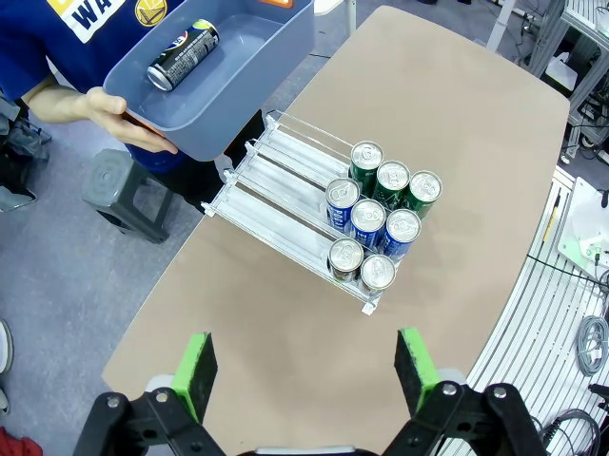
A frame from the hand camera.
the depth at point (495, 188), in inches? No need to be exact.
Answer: 25 inches
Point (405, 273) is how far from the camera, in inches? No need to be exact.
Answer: 24 inches
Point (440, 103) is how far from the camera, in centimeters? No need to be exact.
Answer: 70 centimeters
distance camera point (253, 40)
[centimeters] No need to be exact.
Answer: 48 centimeters
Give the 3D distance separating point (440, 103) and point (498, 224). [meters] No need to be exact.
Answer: 0.30 meters
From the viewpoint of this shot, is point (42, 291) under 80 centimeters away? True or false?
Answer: false
